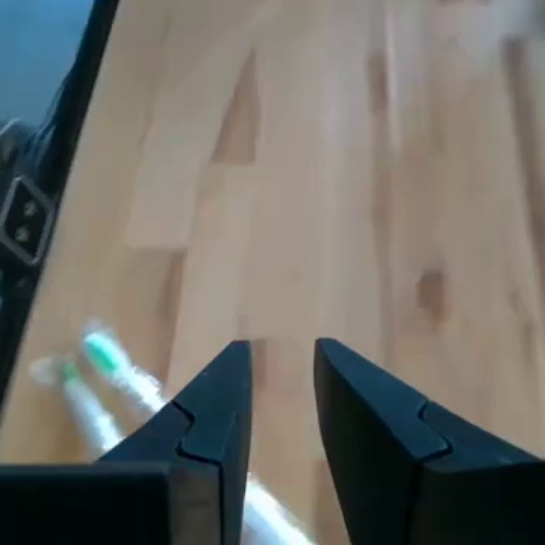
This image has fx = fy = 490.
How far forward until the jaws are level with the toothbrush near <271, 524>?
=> Approx. 9.6 cm.
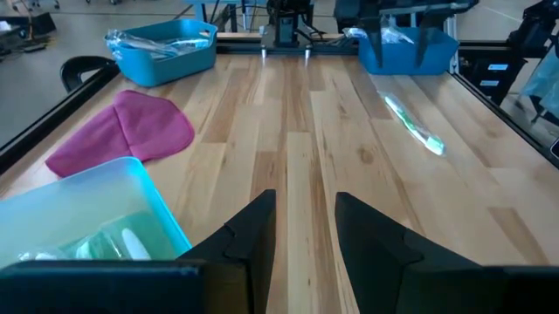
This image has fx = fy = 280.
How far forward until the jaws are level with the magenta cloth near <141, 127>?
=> Approx. 32.2 cm.
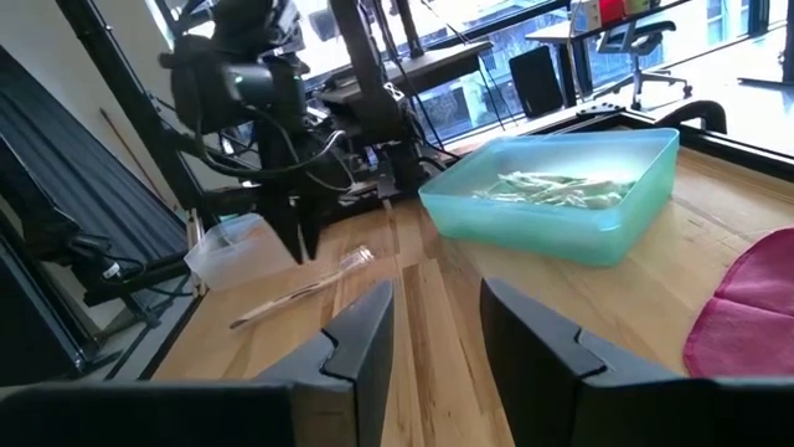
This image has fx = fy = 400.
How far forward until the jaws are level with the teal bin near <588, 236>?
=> Approx. 24.8 cm.
